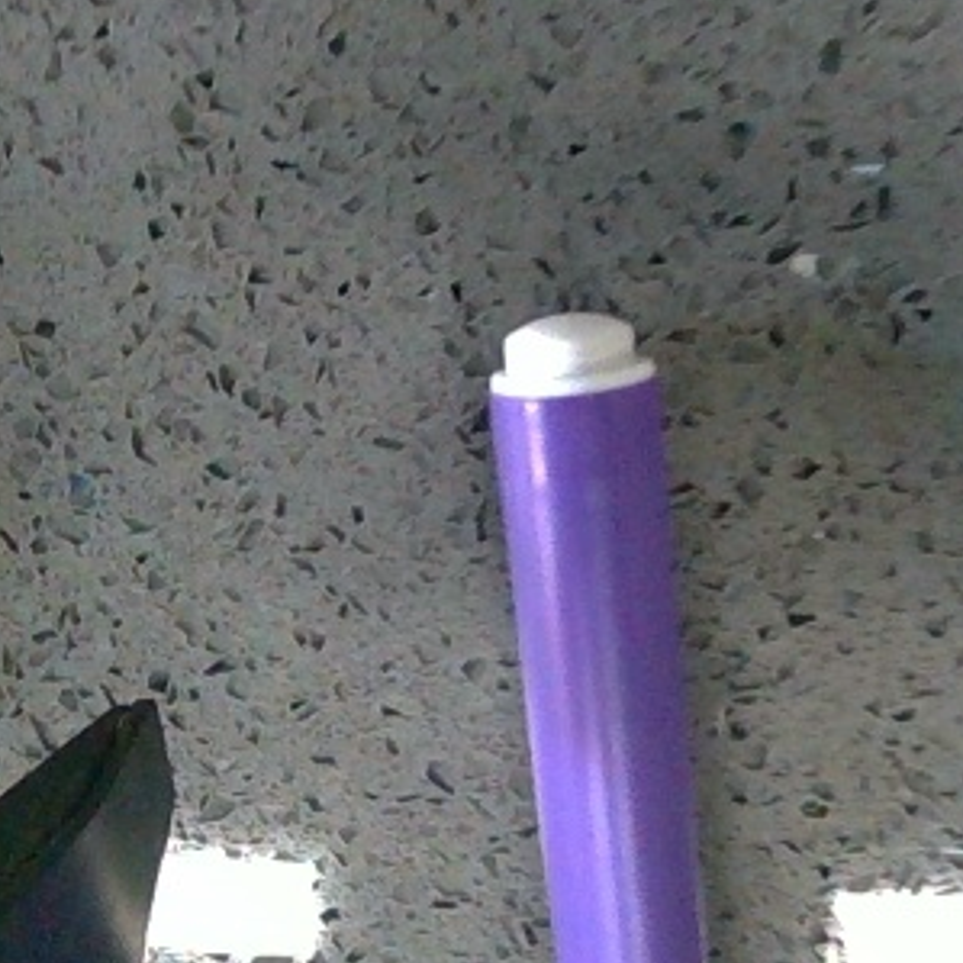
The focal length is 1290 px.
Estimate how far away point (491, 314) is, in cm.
12.6
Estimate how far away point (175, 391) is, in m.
0.13
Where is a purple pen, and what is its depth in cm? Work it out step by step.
Pixel: (578, 391)
Edges: (535, 779), (689, 766)
Size in pixels = sqrt((689 - 535)^2 + (779 - 766)^2) = 155 px
Real size ≈ 1.5 cm
Distance = focal length * real size / size in pixels = 1290 * 1.5 / 155 = 12.5 cm
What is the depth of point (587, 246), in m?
0.12
